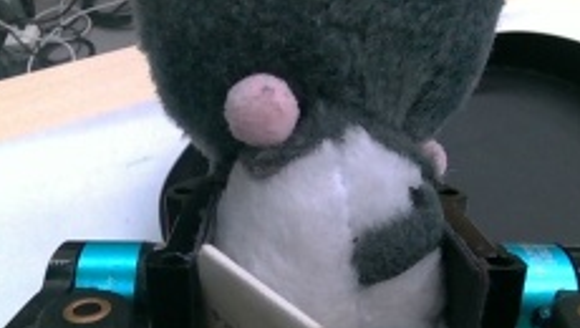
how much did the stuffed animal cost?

Can't tell its price from the photo.

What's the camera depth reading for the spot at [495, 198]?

about 32 centimeters

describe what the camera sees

A grey and white stuffed toy sits between black gripper parts with shiny blue sections, with a round black object behind it and some cables in the top left corner.

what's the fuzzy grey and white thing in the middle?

It's a plush toy with pink pompom-like parts.

